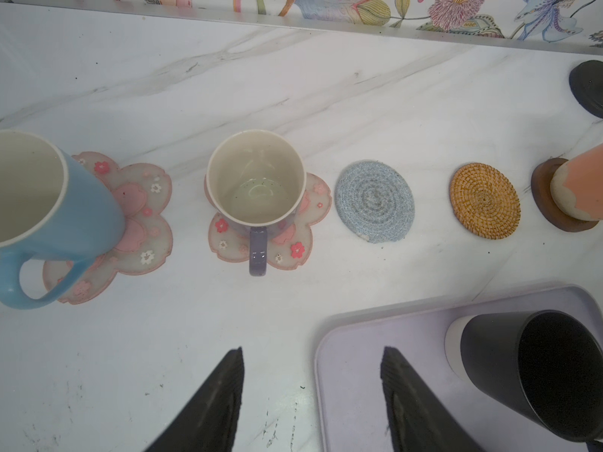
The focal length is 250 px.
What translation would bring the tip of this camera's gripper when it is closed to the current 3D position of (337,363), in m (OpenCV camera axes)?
(0.034, 0.089, 0.176)

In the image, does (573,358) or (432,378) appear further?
(432,378)

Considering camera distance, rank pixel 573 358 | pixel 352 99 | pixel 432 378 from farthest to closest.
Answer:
pixel 352 99 → pixel 432 378 → pixel 573 358

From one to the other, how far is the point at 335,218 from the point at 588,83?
0.531 m

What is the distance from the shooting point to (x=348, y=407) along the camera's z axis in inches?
10.34

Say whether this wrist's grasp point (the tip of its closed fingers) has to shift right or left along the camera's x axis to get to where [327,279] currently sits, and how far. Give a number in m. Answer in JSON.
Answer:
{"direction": "right", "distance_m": 0.026}

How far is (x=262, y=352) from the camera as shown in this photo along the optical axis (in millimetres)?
271

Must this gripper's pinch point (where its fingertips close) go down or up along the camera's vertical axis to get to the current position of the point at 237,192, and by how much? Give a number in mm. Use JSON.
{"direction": "up", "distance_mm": 85}

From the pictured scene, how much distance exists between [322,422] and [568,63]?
2.321 feet

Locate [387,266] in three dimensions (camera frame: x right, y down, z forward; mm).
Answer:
(108, 47, 309)

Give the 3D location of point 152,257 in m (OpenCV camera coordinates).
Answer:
(-0.157, 0.031, 0.281)

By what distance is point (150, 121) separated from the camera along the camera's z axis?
1.062ft

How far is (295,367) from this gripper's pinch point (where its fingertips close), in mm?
196

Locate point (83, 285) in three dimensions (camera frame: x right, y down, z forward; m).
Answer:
(-0.218, 0.056, 0.268)

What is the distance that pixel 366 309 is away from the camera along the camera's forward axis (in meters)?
0.293

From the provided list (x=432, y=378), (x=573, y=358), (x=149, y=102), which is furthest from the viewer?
(x=149, y=102)

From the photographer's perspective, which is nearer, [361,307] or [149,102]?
[361,307]

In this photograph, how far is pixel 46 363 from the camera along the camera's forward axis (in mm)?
250

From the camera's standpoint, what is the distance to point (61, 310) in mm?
262

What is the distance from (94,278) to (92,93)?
0.216m

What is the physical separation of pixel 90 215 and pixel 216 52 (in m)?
0.272

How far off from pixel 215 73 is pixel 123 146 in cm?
14.9

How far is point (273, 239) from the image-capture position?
11.84 inches

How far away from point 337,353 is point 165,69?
40.0 centimetres

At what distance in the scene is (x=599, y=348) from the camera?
0.194 metres

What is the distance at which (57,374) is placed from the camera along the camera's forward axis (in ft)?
0.816
